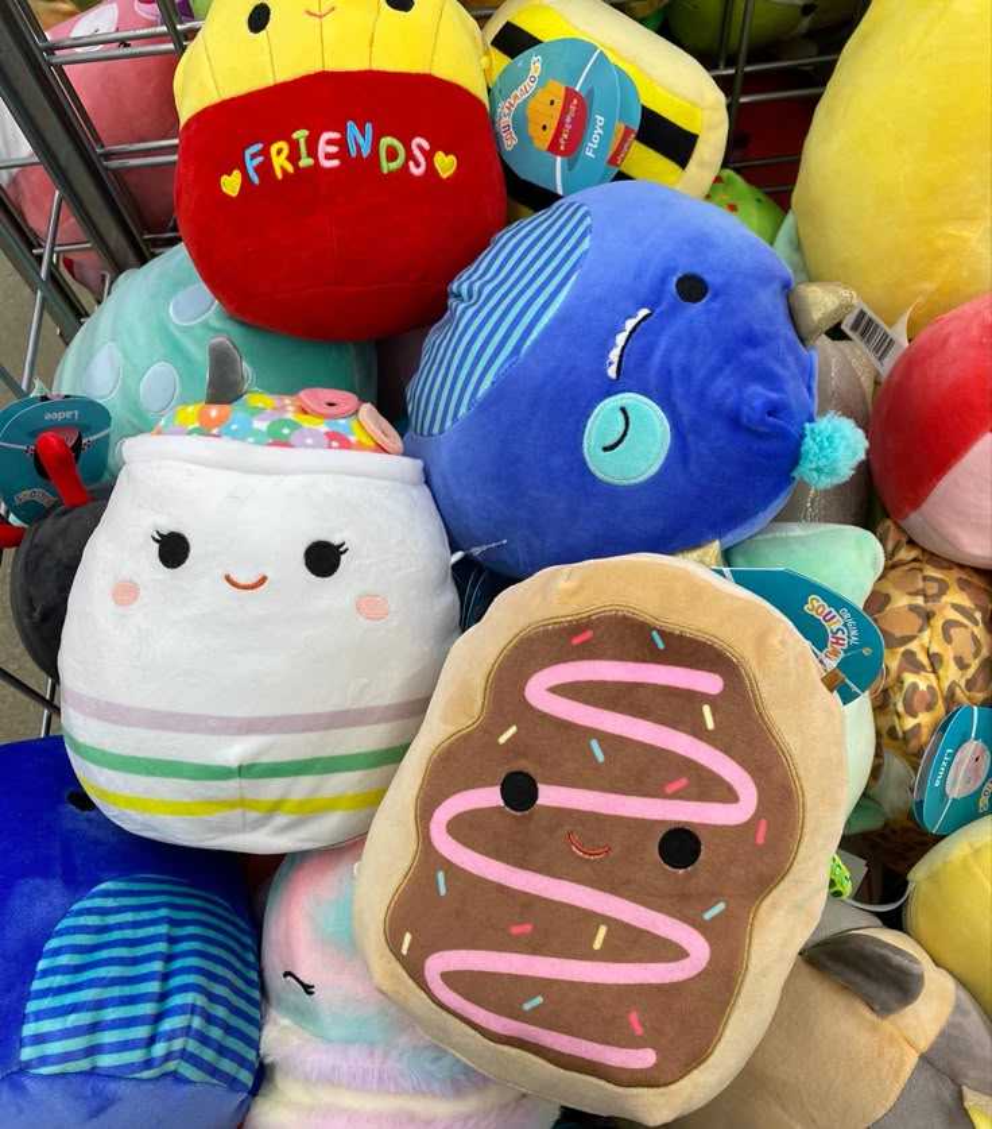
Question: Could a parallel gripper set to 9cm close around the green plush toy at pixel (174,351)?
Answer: No

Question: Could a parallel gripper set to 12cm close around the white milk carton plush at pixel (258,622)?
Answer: No

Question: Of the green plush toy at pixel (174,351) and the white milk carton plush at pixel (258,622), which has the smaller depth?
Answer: The white milk carton plush

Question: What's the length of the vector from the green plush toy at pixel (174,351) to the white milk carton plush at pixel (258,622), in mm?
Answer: 224mm

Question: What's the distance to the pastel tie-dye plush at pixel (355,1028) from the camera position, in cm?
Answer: 65cm

